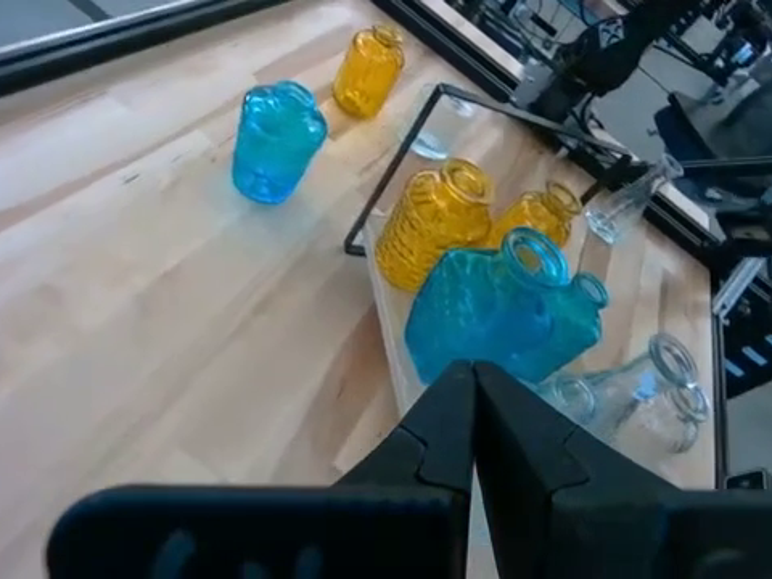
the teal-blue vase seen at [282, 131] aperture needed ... 6.6 cm
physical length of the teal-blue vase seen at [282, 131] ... 10.3 cm
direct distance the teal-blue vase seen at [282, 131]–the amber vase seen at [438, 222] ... 14.8 cm
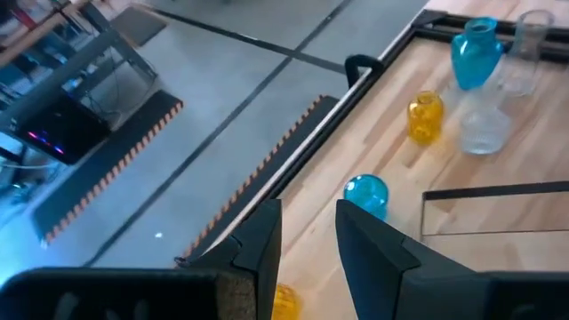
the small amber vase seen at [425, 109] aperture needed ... 5.8 cm
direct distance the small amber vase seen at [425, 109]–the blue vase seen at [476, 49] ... 15.6 cm
